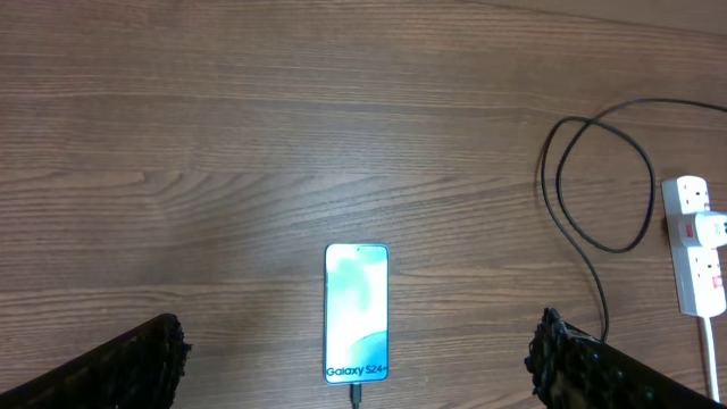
What's the depth of point (556, 30) in this frame?
Options: 1101 millimetres | 560 millimetres
Answer:
560 millimetres
What's the depth of point (131, 81) in this frame?
Options: 1315 millimetres | 605 millimetres | 892 millimetres | 411 millimetres
Answer:
411 millimetres
What's the depth of point (244, 107) in this frame?
Options: 436 millimetres | 205 millimetres
Answer:
436 millimetres
What's the depth of point (364, 358) in this frame?
Options: 428 millimetres | 195 millimetres | 40 millimetres | 89 millimetres
Answer:
428 millimetres
What's the depth of point (568, 144) in this frame?
Options: 540 millimetres | 384 millimetres
Answer:
540 millimetres
